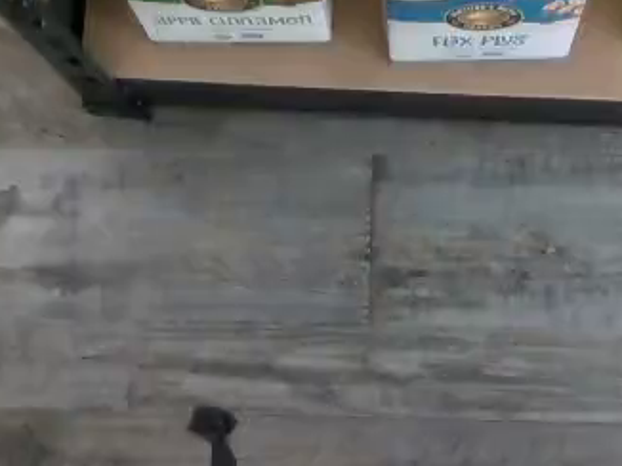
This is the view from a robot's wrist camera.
Along the viewing axis, the spot at pixel <329, 302> lies beyond the spot at pixel <313, 4> by one hundred nineteen millimetres.
The distance between the lens and the spot at pixel <144, 125> is nine hundred nine millimetres.
The segment joining the spot at pixel <144, 125> and the spot at pixel <619, 128> has a length of three hundred sixty-four millimetres.
A string stretched from the spot at pixel <353, 461> to the spot at pixel <447, 96> would measure two hundred seventy-six millimetres.
The depth of the spot at pixel <92, 102> is eight hundred seventy-nine millimetres.
